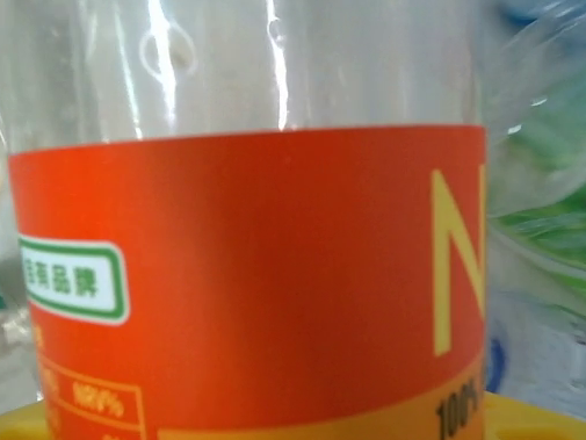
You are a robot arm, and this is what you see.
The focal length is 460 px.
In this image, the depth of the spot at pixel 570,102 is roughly 0.116m.
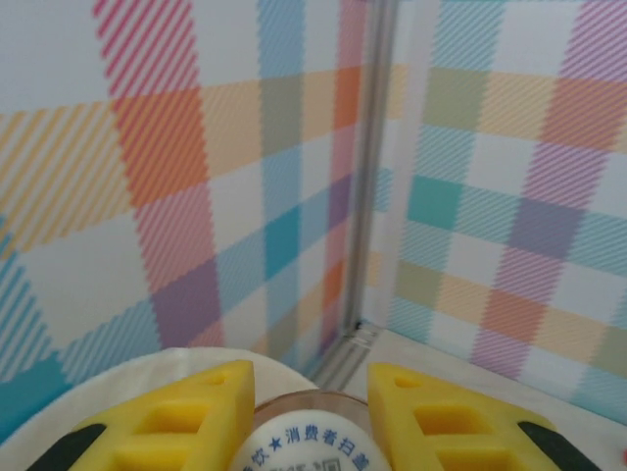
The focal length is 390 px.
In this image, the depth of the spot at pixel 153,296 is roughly 0.362m.
